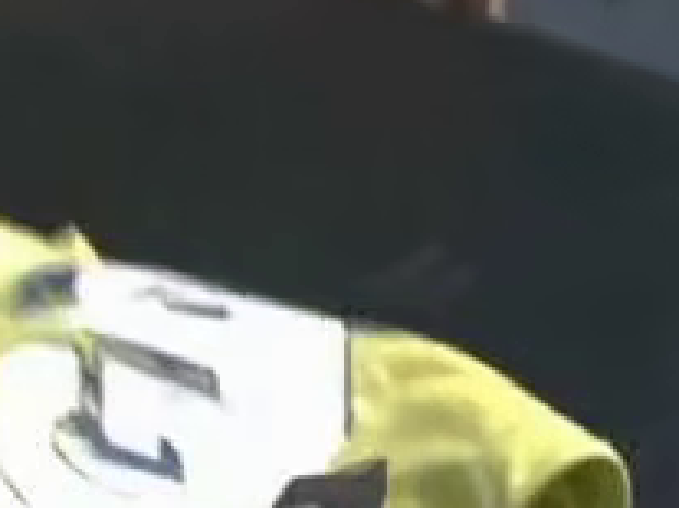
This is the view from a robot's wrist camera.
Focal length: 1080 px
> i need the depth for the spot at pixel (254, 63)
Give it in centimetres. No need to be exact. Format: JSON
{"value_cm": 65}
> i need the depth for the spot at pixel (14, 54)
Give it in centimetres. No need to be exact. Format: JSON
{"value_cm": 68}
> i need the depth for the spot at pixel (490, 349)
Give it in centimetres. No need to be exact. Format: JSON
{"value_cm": 39}
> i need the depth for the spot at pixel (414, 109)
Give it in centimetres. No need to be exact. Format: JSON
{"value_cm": 58}
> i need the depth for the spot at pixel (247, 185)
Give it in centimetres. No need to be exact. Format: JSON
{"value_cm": 51}
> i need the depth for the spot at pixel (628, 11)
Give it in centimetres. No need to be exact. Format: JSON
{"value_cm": 334}
